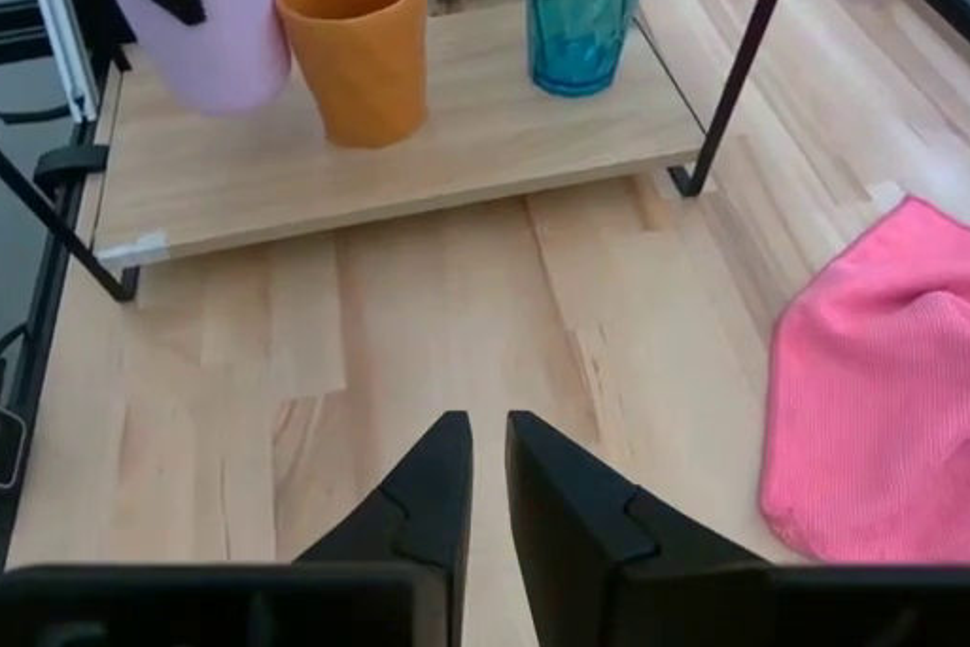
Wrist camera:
Of the orange mug @ <352, 23> and the teal tumbler @ <579, 14>, which would the gripper's fingertips have to travel farther to reach?
=> The teal tumbler
Moving the orange mug @ <352, 23> toward the pink cloth @ <906, 422>: is that a move to the left or to the right in this view?
=> Right
To be placed on the pink cloth @ <906, 422>, does the orange mug @ <352, 23> have to go down or up in the frame?
=> Down
